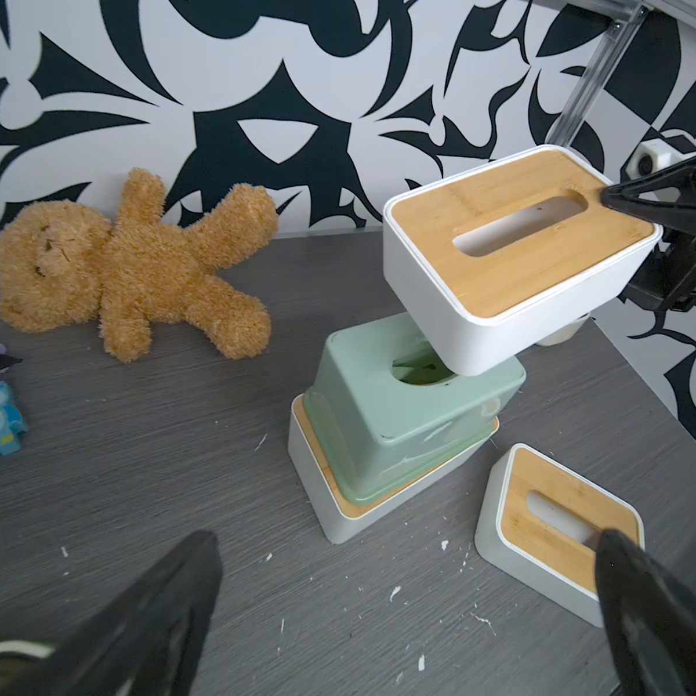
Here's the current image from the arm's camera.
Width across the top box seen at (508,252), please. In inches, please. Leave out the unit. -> 6.5
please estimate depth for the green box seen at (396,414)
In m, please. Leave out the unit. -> 0.302
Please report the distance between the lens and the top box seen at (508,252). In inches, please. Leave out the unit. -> 10.0
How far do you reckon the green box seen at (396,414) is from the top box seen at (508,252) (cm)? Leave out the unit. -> 13.9
